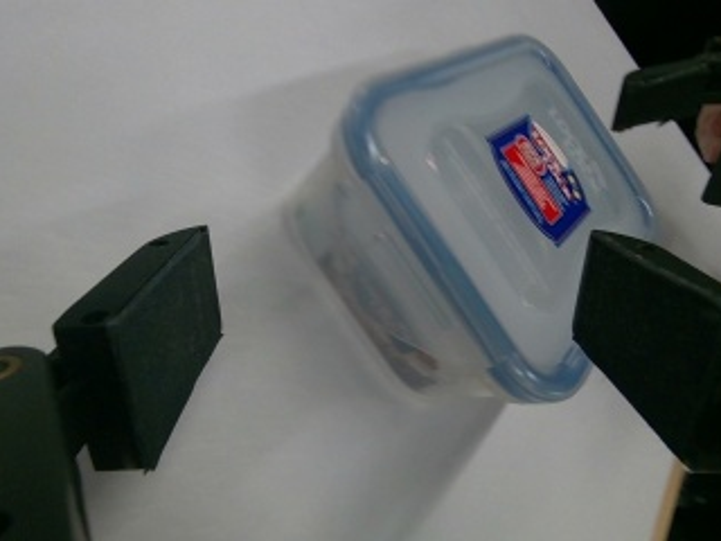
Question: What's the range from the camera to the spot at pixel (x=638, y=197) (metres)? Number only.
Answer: 0.184

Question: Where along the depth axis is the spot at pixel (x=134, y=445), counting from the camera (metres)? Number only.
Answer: 0.074

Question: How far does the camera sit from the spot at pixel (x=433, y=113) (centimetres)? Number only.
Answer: 12.7

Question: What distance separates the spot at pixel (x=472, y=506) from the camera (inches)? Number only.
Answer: 6.0

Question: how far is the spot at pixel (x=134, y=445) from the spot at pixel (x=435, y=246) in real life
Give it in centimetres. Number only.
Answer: 7.2

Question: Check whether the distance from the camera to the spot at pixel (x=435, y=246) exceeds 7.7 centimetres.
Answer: yes

